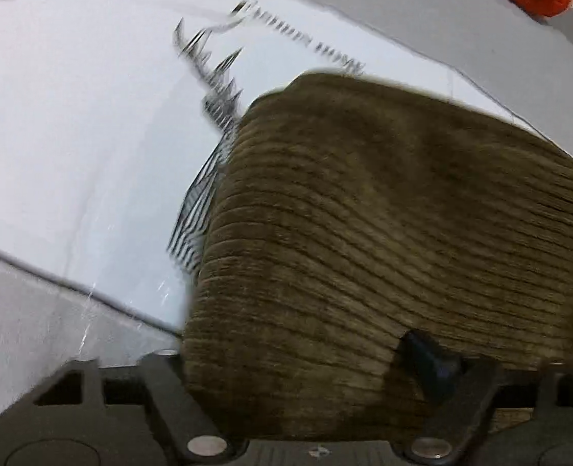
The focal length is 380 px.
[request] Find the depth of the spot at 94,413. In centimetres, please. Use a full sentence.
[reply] The distance from the camera to the spot at 94,413 is 6.9 centimetres.
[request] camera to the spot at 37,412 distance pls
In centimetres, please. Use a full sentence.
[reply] In this image, the depth of the spot at 37,412 is roughly 6.5 centimetres.
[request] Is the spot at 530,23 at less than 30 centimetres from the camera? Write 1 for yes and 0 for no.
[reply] 0
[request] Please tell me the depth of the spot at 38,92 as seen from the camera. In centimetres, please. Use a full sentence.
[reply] From the viewpoint of this photo, the spot at 38,92 is 20.8 centimetres away.
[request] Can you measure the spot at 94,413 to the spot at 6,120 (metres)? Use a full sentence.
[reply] In the real scene, the spot at 94,413 and the spot at 6,120 are separated by 0.222 metres, point to point.
